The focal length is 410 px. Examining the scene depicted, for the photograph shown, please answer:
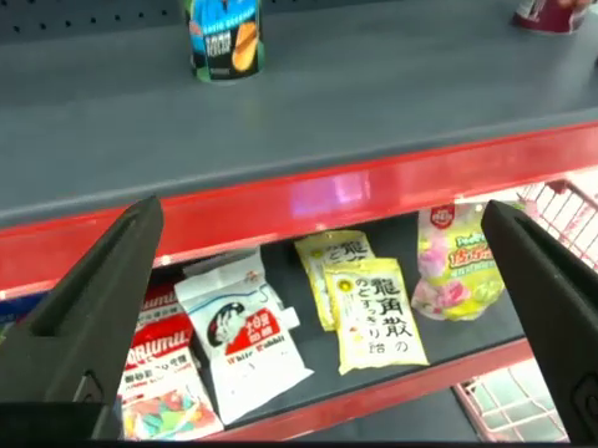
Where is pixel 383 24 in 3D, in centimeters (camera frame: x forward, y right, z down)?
(45.5, 9.3, -22.1)

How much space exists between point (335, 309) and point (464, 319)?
0.21m

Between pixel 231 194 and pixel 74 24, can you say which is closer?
pixel 231 194

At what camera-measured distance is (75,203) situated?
237 mm

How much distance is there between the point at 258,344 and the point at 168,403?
140 mm

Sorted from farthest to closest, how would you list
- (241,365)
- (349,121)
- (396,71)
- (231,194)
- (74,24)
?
(241,365)
(74,24)
(396,71)
(349,121)
(231,194)

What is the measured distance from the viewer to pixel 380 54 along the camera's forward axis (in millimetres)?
391

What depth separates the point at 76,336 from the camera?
7.7 centimetres

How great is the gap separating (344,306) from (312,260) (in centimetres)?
10.9

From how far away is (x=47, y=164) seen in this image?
0.27 m

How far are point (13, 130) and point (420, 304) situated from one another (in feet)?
1.87

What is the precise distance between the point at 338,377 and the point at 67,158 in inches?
18.11

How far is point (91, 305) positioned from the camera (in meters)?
0.09

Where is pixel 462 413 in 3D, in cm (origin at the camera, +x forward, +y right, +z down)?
(92.9, 37.4, 43.5)

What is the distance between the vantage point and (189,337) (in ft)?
1.90

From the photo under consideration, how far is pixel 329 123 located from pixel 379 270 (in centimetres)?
43.3

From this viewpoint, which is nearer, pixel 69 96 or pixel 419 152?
pixel 419 152

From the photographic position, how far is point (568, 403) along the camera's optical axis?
89 mm

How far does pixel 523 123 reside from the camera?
0.971 ft

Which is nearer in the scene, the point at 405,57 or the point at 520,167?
the point at 520,167

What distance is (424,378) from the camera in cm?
60.2

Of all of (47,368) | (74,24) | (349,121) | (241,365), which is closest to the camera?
(47,368)

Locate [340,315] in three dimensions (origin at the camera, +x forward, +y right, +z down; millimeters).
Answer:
(623, 63, 140)
